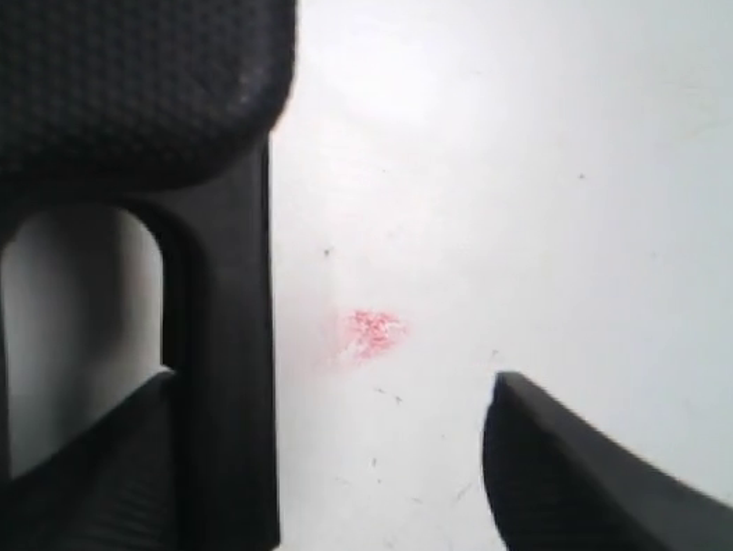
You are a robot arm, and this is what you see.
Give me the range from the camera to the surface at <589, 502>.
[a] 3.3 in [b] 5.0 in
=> a
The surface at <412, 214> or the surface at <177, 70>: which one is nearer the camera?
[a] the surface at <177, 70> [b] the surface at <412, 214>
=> a
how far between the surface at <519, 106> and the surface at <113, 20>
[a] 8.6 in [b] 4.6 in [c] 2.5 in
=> b
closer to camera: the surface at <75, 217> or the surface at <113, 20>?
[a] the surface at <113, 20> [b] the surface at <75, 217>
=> a
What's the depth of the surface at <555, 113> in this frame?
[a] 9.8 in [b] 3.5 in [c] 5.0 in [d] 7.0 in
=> d
